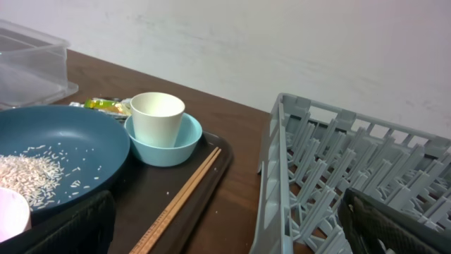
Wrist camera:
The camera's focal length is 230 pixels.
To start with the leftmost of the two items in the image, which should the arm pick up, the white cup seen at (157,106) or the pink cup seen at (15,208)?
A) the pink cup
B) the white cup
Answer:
A)
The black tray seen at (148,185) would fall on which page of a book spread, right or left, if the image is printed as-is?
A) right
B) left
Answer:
B)
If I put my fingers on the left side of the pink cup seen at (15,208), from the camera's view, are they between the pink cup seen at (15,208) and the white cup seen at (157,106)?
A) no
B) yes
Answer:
A)
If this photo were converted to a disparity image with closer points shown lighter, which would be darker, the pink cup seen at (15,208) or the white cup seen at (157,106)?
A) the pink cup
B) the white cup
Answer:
B)
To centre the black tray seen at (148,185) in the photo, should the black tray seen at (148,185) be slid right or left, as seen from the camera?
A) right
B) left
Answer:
A)
